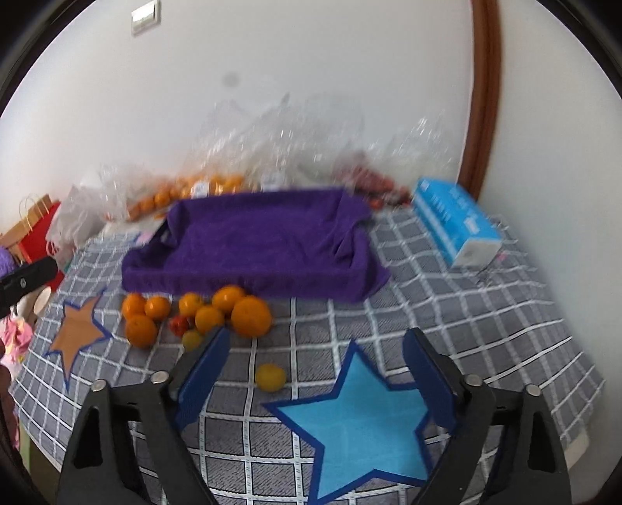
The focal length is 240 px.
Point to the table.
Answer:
[485, 311]

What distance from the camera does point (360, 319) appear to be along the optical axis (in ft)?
0.811

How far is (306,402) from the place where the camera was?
0.618ft

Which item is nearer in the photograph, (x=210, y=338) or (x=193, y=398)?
(x=193, y=398)

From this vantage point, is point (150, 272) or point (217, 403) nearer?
point (217, 403)

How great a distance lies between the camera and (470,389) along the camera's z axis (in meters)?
0.059

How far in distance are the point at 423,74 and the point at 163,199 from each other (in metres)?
0.665

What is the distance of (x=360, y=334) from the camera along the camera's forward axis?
23.5 cm

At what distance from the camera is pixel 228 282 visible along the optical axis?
269 mm

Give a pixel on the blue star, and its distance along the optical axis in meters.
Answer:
(357, 427), 0.168 meters

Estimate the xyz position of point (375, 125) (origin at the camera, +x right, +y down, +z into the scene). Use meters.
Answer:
(0.134, -0.312, 0.464)

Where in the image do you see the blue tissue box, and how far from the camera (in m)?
[454,222], 0.285 m

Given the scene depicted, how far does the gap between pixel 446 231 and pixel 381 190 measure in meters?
0.162

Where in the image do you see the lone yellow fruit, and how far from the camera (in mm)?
[270,377], 193 mm

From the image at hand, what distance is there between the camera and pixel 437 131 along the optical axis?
384 mm

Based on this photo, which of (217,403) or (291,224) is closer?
(217,403)

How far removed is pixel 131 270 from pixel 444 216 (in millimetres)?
455

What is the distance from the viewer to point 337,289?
26.7cm

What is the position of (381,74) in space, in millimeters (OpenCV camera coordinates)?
(143, -411, 383)

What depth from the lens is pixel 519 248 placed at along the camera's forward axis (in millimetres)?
344

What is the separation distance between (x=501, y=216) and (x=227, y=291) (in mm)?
557
